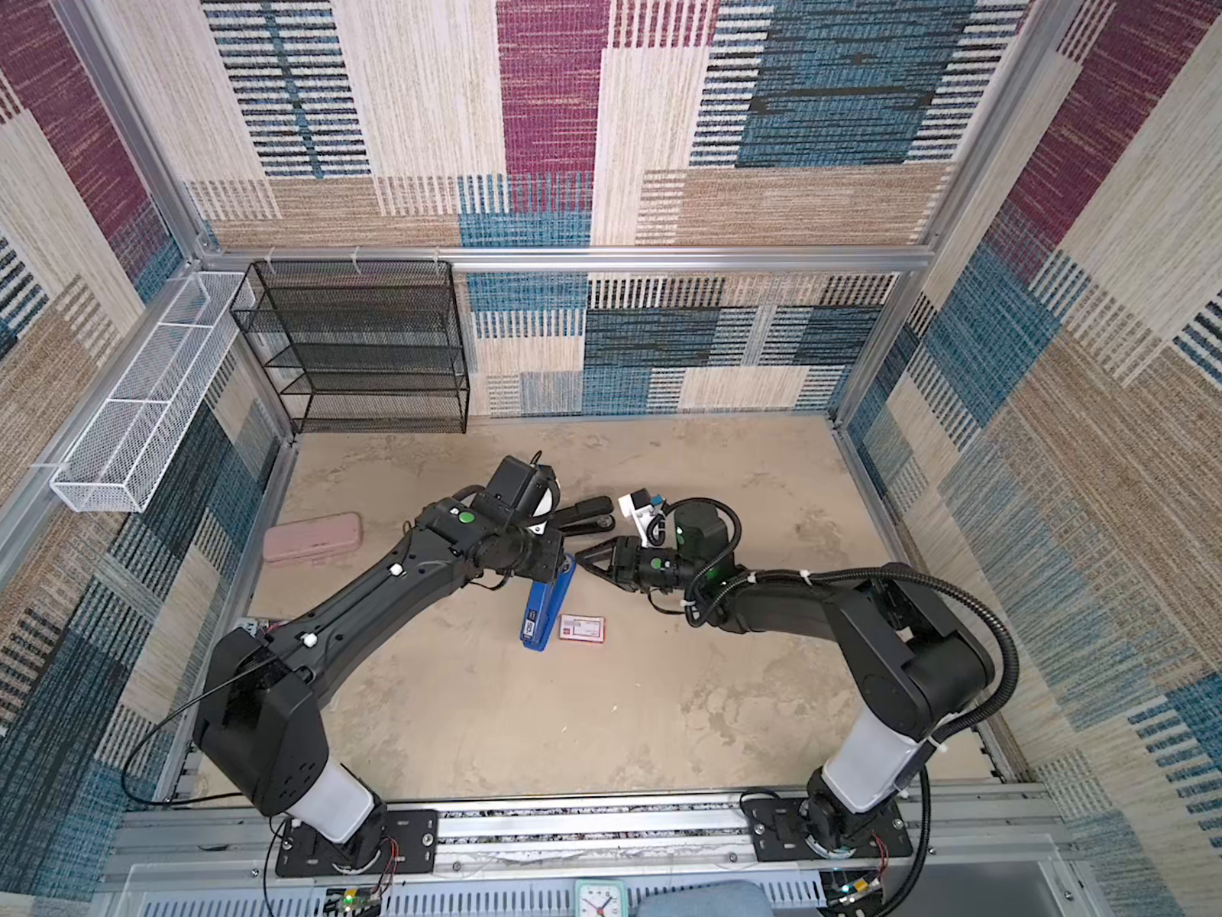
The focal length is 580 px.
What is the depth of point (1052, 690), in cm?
77.4
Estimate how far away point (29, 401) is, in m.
0.643
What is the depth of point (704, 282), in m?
1.052
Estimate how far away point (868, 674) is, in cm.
51.1
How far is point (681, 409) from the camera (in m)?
1.286
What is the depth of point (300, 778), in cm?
46.3
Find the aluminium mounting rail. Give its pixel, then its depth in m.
(134, 840), 0.764 m
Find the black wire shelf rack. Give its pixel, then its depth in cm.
(350, 347), 113.1 cm
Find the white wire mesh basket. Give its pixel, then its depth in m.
(114, 467), 0.708 m
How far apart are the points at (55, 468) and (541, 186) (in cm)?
73.8
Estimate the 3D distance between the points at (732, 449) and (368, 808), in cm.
92.2
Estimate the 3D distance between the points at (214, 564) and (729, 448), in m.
0.998
